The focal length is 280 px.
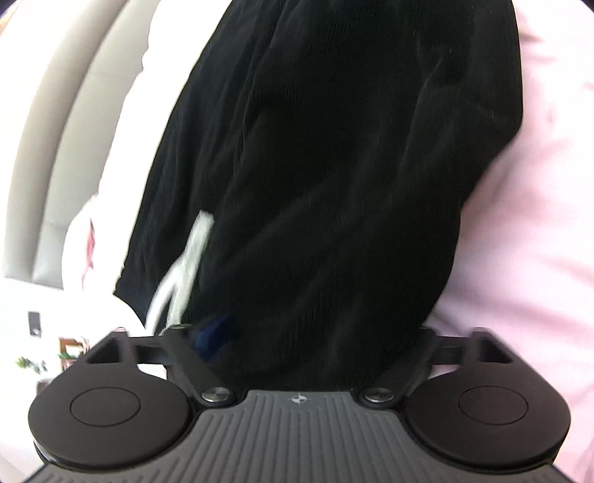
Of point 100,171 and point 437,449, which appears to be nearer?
point 437,449

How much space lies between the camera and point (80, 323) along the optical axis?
2.273 feet

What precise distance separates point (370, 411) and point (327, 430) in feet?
0.039

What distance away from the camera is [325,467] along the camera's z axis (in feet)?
0.135

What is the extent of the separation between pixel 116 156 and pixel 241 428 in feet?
2.846

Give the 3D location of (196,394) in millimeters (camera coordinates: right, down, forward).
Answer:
(-27, 37, 61)

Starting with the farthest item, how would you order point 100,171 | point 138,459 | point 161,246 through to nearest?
point 100,171
point 161,246
point 138,459

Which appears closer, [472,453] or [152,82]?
[472,453]

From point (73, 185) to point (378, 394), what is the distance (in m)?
1.261

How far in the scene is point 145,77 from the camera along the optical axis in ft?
2.211

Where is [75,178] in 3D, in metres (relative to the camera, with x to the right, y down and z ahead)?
(-0.916, -0.293, 0.831)

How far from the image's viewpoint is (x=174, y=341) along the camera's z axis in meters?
0.088

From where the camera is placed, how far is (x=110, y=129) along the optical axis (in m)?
0.825

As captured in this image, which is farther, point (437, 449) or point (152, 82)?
point (152, 82)

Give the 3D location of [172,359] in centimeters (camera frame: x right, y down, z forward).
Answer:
(-4.1, 3.5, 7.7)

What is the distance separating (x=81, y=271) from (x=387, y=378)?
97.9 centimetres

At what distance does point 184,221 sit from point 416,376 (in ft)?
0.877

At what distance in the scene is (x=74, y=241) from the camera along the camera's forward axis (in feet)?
2.307

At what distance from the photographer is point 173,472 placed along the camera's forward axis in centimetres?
3.6

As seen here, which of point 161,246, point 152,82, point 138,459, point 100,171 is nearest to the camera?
point 138,459

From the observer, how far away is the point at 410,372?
71mm

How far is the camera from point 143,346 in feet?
0.273

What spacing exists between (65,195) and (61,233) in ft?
0.550
